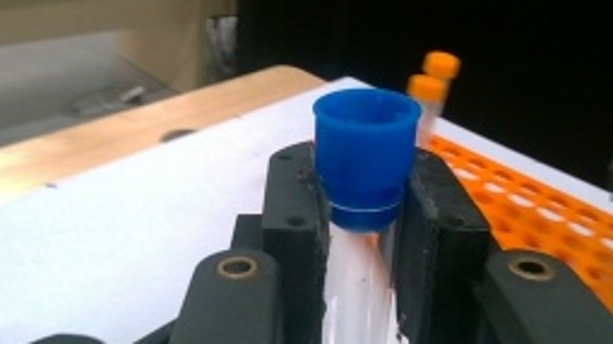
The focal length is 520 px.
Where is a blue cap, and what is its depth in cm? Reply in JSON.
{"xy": [371, 162], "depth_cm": 9.2}
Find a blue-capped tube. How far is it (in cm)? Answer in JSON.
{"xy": [352, 294], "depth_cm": 10.1}
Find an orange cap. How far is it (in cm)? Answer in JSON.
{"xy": [433, 90], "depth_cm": 33.2}
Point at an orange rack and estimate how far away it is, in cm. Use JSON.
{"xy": [539, 220], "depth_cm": 37.0}
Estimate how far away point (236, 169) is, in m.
0.452
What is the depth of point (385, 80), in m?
1.376
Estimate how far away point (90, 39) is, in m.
2.377
